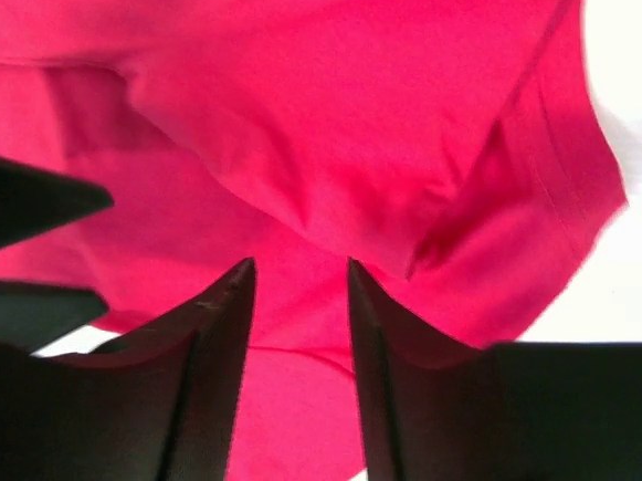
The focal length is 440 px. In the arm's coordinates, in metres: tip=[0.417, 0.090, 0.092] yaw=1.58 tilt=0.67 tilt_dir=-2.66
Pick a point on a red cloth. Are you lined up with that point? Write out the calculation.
Red cloth: at (296, 110)
Spot straight below the gripper: (339, 229)
Offset right in the image ≈ -0.029 m
Offset up in the image ≈ 0.049 m
Image right, in the arm's axes = (cos(yaw), sin(yaw)) = (cos(1.58), sin(1.58)) = (-0.009, 1.000)
Image up, in the arm's axes = (-sin(yaw), cos(yaw)) = (-1.000, -0.009)
Move = offset right × image right + offset up × image up = -0.029 × (-0.009, 1.000) + 0.049 × (-1.000, -0.009) = (-0.049, -0.029) m
New position = tip + move = (0.417, 0.090) + (-0.049, -0.029) = (0.368, 0.061) m
Distance to move = √((-0.049)² + (-0.029)²) = 0.057 m
Lined up (within 0.02 m)? 0.057 ≥ 0.02, so no
